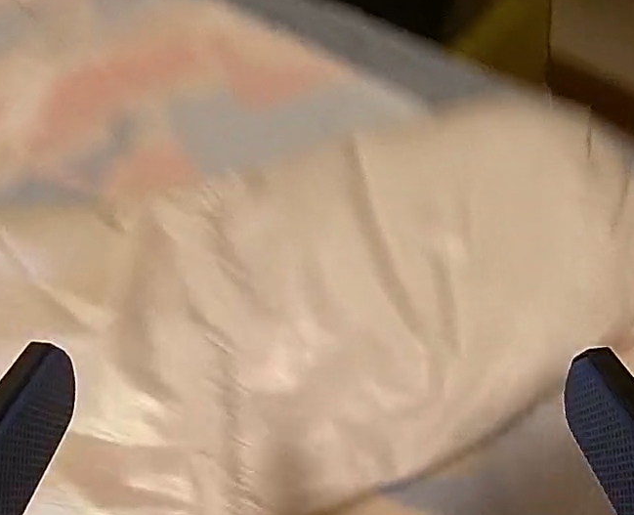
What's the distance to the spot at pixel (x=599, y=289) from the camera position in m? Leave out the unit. 0.230
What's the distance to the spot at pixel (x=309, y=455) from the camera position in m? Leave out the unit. 0.234
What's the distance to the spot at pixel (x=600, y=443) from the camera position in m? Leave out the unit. 0.096
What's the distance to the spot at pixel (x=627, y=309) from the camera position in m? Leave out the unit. 0.229
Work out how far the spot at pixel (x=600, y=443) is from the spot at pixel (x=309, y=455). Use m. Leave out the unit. 0.155
